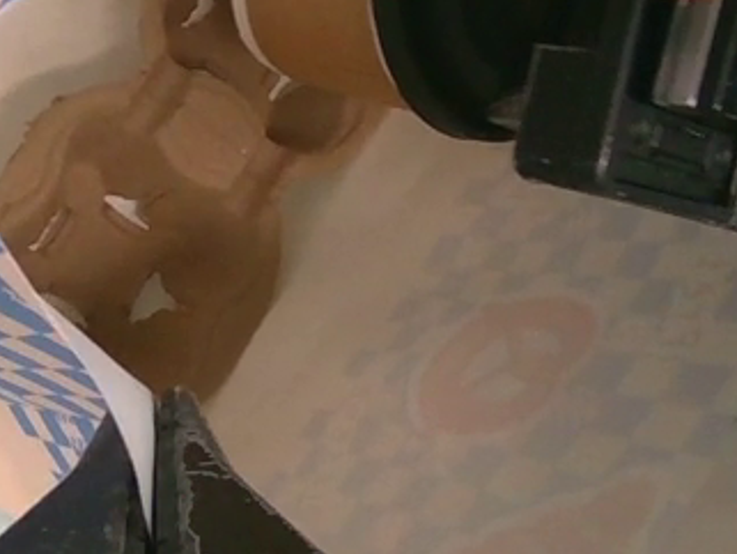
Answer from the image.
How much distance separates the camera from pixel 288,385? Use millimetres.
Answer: 339 millimetres
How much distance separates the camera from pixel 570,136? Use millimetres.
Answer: 163 millimetres
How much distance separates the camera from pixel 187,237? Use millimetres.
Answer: 362 millimetres
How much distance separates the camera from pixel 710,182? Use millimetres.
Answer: 187 millimetres
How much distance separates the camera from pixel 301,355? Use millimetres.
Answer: 344 millimetres
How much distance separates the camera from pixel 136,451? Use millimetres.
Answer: 111 millimetres
